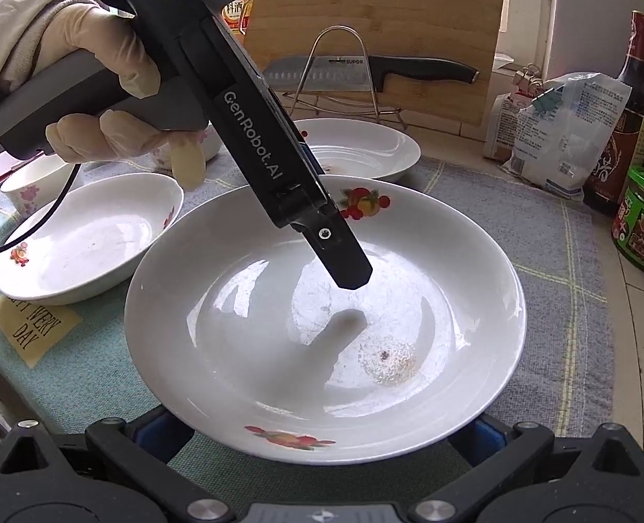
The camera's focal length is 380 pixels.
Is pixel (x=297, y=395) more remote from the camera than pixel (x=489, y=0)? Yes or no?
no

Is the gap between the camera and pixel (x=435, y=457) smaller than 30 centimetres? Yes or no?
yes

Measure pixel (x=489, y=0) to pixel (x=297, y=395), straight line. Report lengths in cm. No need to be exact.
48 centimetres

Give the depth of pixel (x=555, y=240) relative to the camera. Report lengths in cm. No need to be exact.
30 centimetres

Work out whether pixel (x=350, y=202) or pixel (x=246, y=144) is the more distant one.
pixel (x=350, y=202)

depth from camera for pixel (x=249, y=71)
Report lengths in cm. No need to be exact.
12 centimetres

How distant is pixel (x=246, y=144) from pixel (x=555, y=240) (cm)? No need to be exact.
30 centimetres

